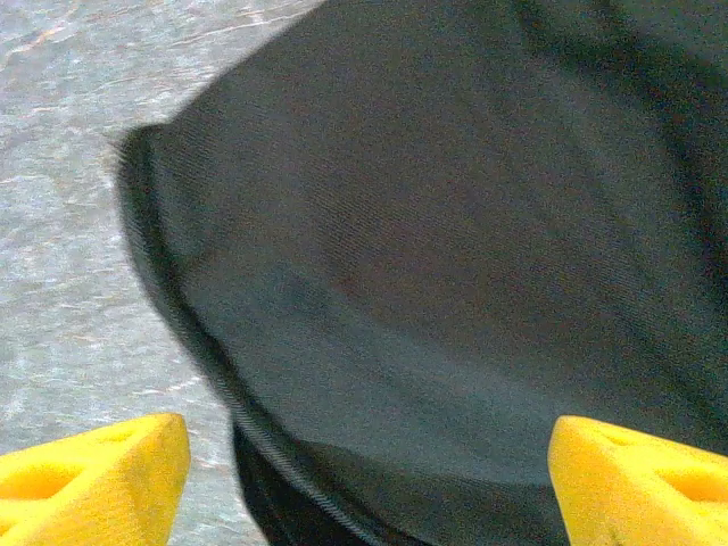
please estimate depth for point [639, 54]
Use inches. 6.3 inches.
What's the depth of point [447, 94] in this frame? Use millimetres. 164 millimetres.
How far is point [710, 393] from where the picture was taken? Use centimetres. 16.2 centimetres.
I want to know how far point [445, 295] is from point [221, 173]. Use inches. 3.8 inches.
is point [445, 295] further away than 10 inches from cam No.
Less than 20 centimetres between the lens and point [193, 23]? No.
